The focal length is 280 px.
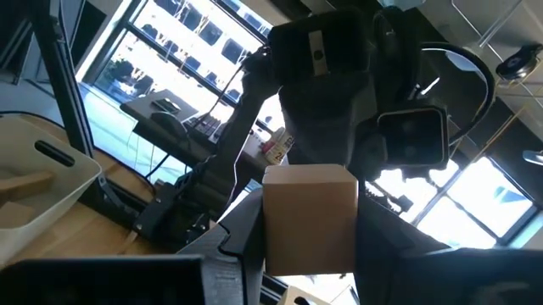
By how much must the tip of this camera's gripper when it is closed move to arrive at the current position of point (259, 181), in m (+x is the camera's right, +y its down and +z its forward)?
(-0.068, 0.076, 0.787)

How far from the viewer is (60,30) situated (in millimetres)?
397

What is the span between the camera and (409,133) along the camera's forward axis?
0.699 feet

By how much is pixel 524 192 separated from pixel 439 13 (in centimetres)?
288.9

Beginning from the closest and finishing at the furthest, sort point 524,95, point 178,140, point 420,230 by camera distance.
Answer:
point 420,230 → point 178,140 → point 524,95

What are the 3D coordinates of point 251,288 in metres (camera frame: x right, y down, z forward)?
(-0.007, 0.039, 0.078)

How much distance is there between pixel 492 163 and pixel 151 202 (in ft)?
14.75

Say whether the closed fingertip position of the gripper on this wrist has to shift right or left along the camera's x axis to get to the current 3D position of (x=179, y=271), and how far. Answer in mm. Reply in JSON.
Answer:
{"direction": "left", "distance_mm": 23}

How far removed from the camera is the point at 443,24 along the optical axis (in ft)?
8.47

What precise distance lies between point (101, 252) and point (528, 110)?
13.618 ft

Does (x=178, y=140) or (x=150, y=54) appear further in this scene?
(x=150, y=54)

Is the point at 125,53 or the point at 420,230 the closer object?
the point at 420,230

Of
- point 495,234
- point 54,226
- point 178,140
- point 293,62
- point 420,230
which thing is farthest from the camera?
point 495,234

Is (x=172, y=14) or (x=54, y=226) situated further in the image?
(x=172, y=14)

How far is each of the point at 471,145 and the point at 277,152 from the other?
3.53 meters

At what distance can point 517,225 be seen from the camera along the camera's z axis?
404.5 cm

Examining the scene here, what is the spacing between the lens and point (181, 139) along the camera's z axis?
2.651 feet

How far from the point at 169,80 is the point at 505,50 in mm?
3398

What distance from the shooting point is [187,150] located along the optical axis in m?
0.79

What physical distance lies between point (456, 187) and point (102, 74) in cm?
480.6

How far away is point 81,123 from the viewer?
0.42 m

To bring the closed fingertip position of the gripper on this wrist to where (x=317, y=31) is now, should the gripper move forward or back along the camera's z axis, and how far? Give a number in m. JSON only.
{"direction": "forward", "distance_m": 0.082}

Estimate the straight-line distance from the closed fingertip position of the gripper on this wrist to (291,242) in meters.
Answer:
0.03

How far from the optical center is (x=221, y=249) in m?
0.06

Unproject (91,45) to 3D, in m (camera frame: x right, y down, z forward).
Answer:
(-1.855, -1.074, 2.721)

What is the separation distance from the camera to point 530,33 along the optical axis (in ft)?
7.35

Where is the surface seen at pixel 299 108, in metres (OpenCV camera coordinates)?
(0.015, -0.031, 0.191)
